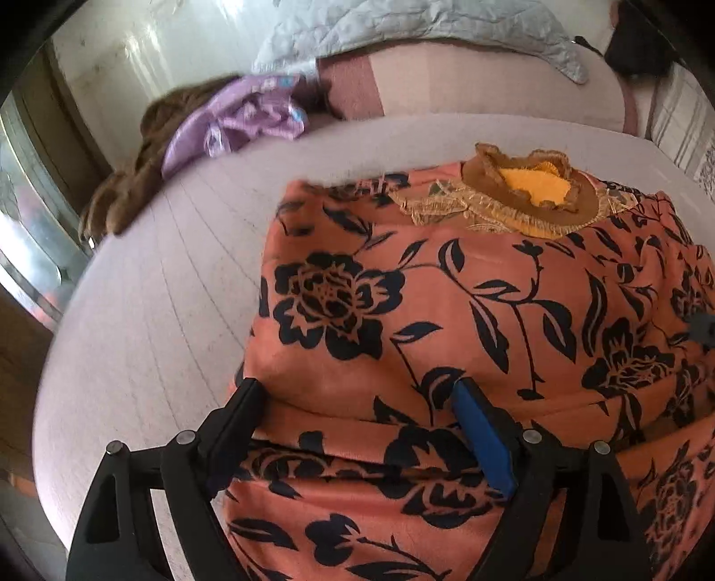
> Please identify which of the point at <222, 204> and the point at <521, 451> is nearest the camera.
The point at <521, 451>.
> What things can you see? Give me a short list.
Orange floral garment, pale padded surface, striped cushion, grey quilted item, purple item, brown fuzzy item, gripper fingers.
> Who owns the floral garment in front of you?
Can't tell from the photo.
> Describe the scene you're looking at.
An orange garment with a black floral print and a decorated neckline lies on a pale surface, with my dark gripper fingers in front of it. Behind it are a striped bolster-like cushion with a pale grey quilted item on top, and shiny purple and fuzzy brown items lie to the left. A pale wall is in the background.
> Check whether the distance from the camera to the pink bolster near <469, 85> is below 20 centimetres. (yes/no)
No.
